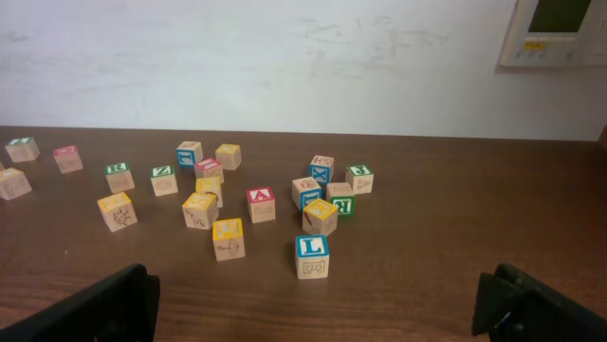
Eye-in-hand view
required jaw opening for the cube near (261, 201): 1.2 inches
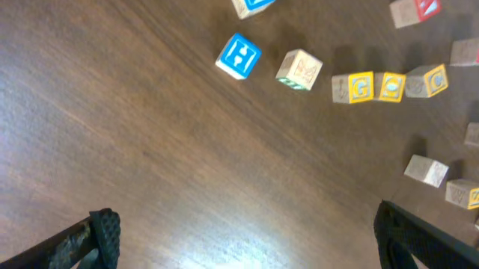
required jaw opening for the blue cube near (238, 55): 1.2 inches
